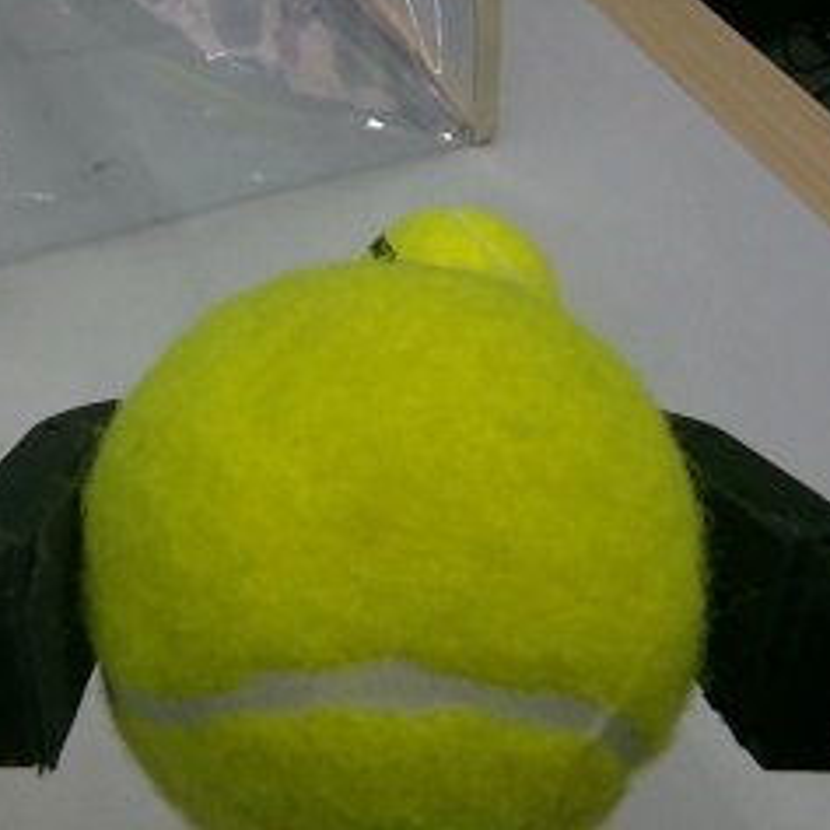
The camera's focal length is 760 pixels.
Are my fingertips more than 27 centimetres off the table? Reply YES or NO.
NO
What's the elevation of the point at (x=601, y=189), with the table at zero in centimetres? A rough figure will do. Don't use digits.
zero centimetres
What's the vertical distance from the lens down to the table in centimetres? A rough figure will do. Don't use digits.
twenty-two centimetres
